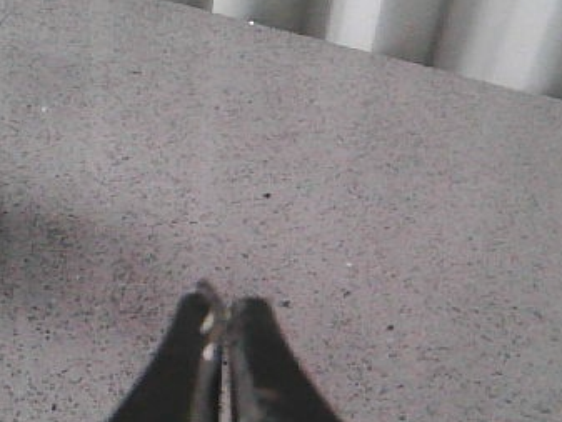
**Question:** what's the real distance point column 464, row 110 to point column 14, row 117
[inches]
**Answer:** 13.3 in

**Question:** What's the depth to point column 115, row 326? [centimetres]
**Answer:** 44.5 cm

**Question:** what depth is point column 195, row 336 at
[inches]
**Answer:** 3.9 in

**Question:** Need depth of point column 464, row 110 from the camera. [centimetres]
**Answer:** 63.7 cm

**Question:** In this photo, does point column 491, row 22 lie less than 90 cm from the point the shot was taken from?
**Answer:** yes

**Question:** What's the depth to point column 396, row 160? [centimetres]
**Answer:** 58.1 cm

